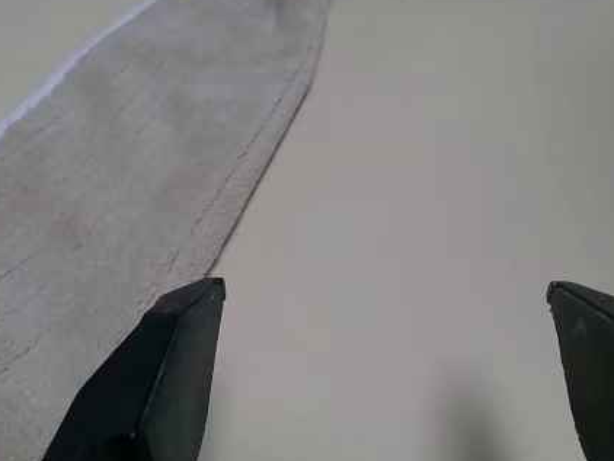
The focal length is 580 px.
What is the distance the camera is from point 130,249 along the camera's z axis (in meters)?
0.208

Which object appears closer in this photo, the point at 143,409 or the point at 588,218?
the point at 143,409

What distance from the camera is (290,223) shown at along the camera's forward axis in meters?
0.228

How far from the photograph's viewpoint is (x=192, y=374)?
100 mm

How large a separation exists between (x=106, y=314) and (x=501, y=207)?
0.154 m

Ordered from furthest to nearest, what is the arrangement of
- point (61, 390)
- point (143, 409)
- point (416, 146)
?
point (416, 146) → point (61, 390) → point (143, 409)

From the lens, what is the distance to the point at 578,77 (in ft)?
0.963

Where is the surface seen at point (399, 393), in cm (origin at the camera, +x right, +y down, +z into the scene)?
(2.9, 5.1, 17.6)

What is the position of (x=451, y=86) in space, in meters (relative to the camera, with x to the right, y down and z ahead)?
(0.074, -0.073, 0.291)

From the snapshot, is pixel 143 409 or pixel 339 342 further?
pixel 339 342

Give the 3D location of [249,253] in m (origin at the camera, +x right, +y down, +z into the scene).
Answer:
(-0.021, 0.009, 0.217)

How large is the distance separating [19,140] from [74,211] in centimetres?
5.8

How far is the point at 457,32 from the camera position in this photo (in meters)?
0.329

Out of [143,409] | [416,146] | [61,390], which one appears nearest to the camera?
[143,409]

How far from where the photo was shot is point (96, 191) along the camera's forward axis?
0.226 metres

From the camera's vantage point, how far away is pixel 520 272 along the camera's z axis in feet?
0.677

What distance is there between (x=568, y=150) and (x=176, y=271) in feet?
0.584

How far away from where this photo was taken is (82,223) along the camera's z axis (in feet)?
0.708

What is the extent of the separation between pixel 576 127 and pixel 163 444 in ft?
0.814

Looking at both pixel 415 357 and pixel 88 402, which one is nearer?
pixel 88 402

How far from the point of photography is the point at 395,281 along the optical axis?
20.6 cm

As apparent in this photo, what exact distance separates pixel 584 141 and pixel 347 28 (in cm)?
15.0
